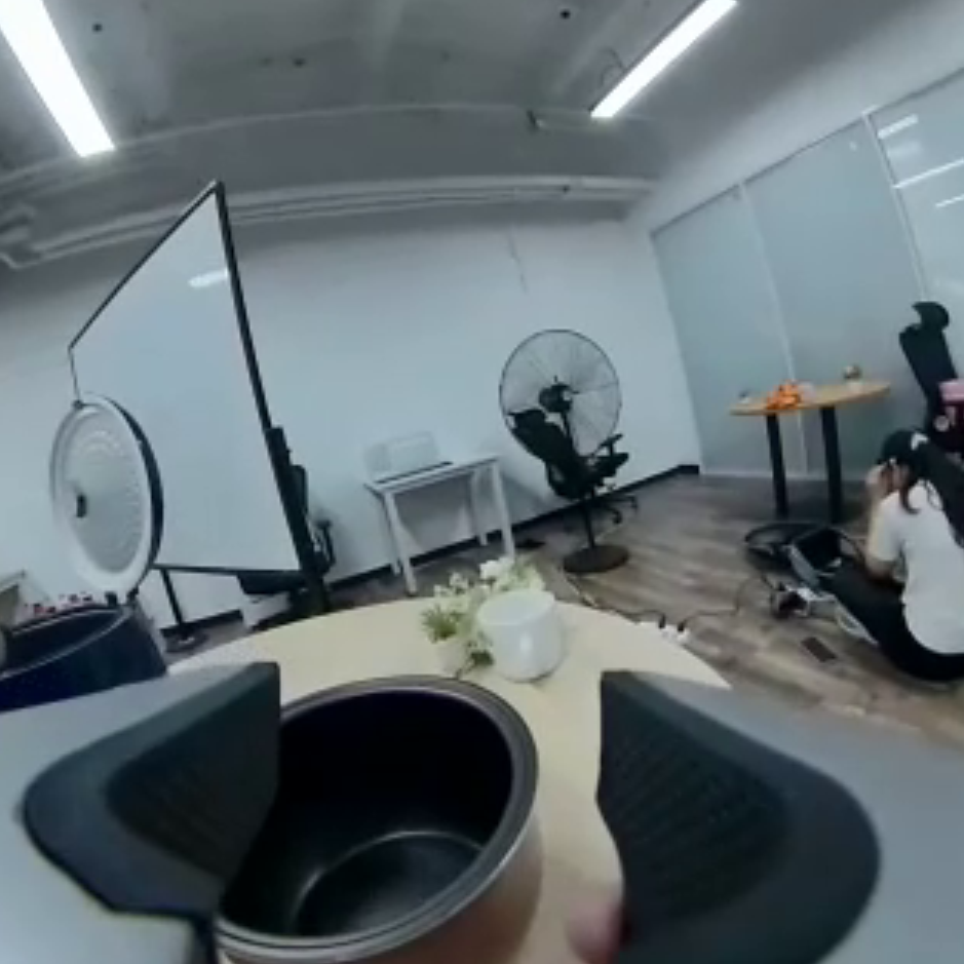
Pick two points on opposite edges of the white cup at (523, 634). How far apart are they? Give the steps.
True span ≈ 9.2 cm
Edge pixels: (485, 634), (562, 634)
Span in the image = 562 − 485 = 77 px
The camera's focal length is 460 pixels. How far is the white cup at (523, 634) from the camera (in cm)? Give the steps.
Distance = focal length × true span ÷ span in the image = 460 × 9.2 ÷ 77 = 55.0 cm
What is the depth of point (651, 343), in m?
4.05
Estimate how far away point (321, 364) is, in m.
3.28
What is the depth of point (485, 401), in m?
3.62
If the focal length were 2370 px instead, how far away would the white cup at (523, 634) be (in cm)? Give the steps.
Distance = focal length × true span ÷ span in the image = 2370 × 9.2 ÷ 77 = 283.2 cm
